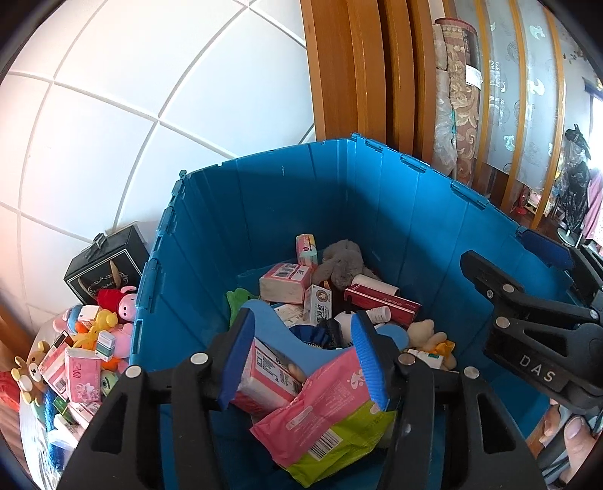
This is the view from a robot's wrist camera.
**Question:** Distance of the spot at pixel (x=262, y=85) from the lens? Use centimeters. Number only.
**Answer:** 47.9

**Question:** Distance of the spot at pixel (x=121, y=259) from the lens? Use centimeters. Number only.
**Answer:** 46.5

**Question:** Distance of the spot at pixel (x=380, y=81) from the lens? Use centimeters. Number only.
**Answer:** 43.1

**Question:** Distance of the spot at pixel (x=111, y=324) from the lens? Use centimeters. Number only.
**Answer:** 37.6

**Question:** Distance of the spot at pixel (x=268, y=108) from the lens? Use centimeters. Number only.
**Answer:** 52.6

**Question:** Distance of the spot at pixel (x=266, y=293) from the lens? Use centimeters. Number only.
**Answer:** 44.5

